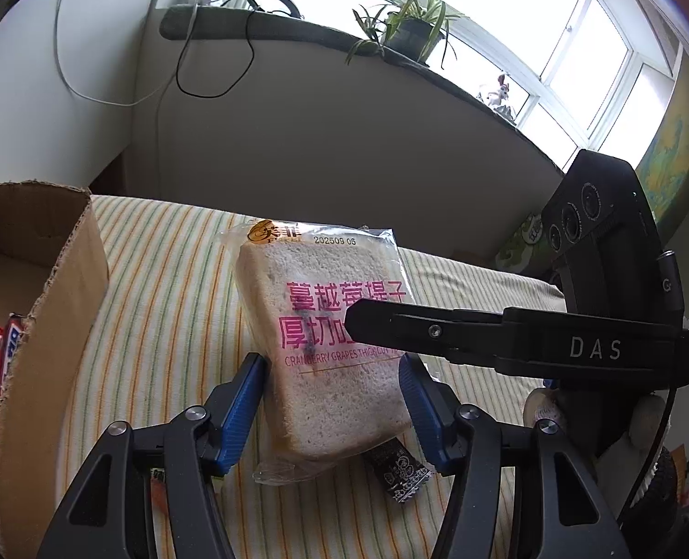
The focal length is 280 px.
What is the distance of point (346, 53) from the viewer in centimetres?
40.5

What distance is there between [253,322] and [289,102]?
50.8 cm

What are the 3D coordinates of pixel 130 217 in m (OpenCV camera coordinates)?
(-0.165, -0.049, 0.170)

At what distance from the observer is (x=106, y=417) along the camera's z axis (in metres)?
0.089

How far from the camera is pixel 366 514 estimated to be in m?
0.109

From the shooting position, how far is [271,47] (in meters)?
0.377

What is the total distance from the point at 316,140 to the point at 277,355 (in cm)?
53.5

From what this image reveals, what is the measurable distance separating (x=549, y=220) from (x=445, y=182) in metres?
0.558

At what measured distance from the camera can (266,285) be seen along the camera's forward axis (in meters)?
0.113

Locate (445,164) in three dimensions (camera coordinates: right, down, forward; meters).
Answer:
(0.246, -0.278, 0.615)

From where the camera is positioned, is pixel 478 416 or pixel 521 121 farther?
pixel 521 121

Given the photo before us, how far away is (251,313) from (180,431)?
0.196 feet

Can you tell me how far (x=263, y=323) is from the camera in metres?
0.107

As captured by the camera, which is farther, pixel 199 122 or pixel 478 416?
pixel 199 122

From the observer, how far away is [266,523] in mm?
90

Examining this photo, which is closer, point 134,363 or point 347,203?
point 134,363

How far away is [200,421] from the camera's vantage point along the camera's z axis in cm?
6.6
